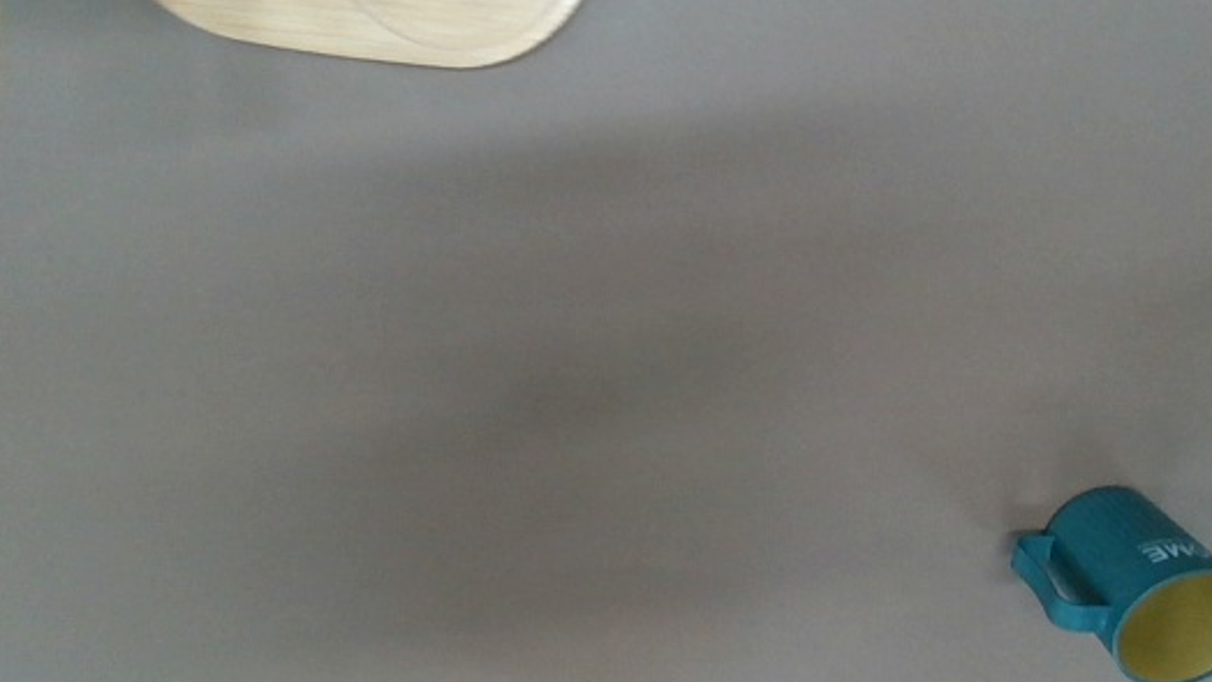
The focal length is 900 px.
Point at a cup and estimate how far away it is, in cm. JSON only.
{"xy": [1134, 595], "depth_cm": 47.3}
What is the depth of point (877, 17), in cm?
42.3
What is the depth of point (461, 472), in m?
0.509
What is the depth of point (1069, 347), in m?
0.505
